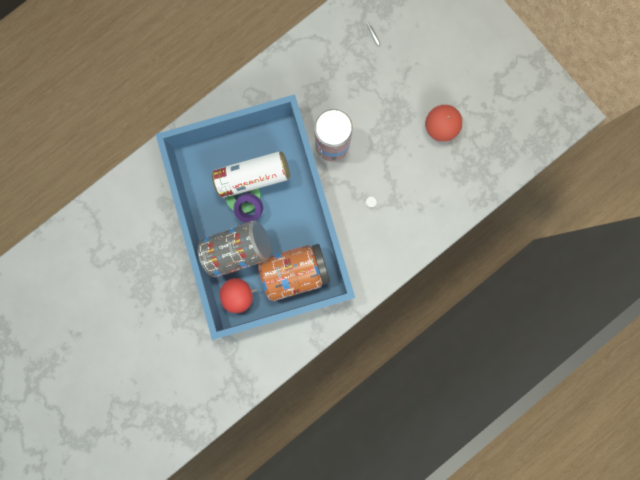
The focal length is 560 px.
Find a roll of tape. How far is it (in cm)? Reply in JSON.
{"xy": [254, 201], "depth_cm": 101.9}
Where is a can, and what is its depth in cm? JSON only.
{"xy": [251, 174], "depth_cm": 99.8}
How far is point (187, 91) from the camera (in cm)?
191.8
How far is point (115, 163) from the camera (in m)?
1.90
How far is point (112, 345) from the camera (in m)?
1.05
